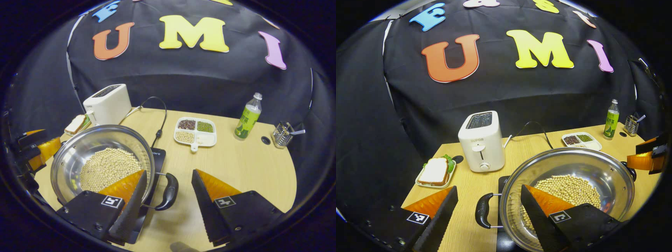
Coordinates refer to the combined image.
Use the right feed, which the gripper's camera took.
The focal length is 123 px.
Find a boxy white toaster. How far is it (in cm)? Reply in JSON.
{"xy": [481, 144], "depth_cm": 32.5}
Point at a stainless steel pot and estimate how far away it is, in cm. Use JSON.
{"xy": [570, 196], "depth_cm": 19.0}
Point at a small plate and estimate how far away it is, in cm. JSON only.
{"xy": [440, 187], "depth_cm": 32.1}
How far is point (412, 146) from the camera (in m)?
0.633
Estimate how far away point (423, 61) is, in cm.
44.4
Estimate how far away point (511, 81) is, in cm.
51.5
